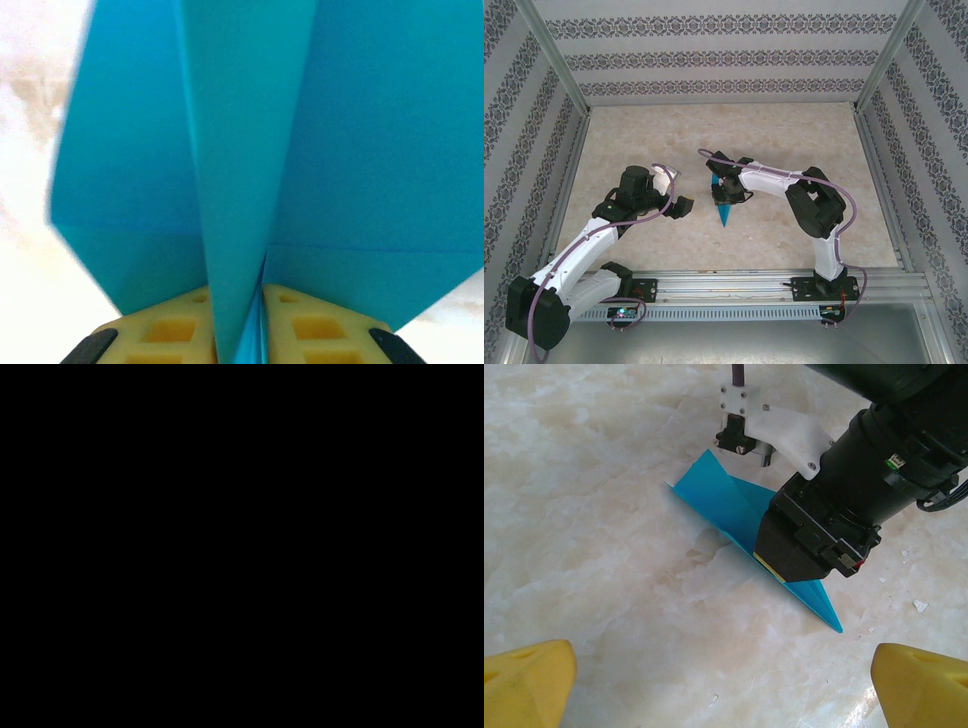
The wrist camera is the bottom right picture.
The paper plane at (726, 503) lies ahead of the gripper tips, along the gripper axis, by 21.2 cm.
